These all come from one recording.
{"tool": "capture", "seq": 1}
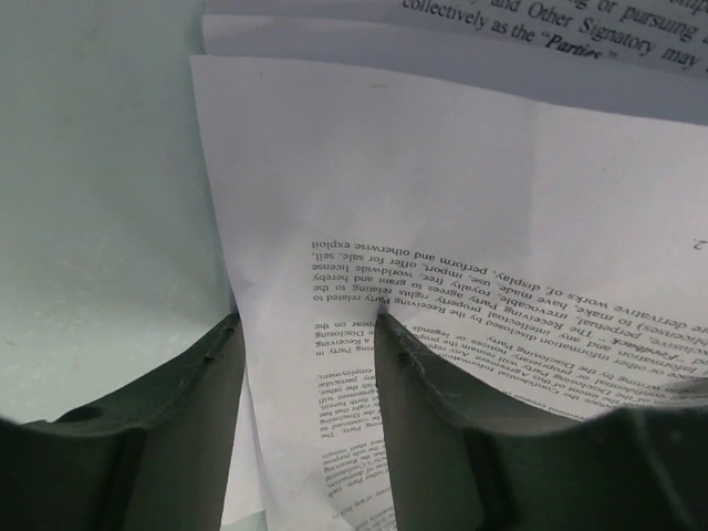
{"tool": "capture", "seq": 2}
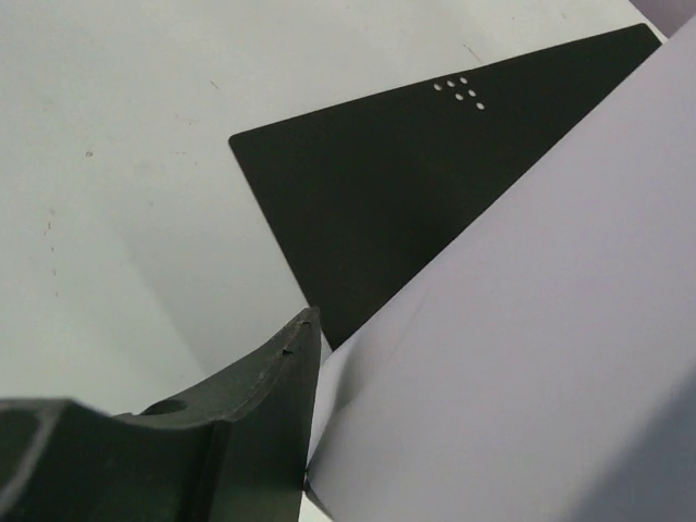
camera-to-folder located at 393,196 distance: 360 millimeters
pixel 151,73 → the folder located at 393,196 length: 206 millimeters
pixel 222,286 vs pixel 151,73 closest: pixel 222,286
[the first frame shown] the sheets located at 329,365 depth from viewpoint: 164 millimeters
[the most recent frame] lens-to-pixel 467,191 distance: 375 millimeters
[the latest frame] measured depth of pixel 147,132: 343 millimeters
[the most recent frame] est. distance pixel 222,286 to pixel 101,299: 71 millimeters
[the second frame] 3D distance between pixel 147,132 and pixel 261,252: 123 millimeters
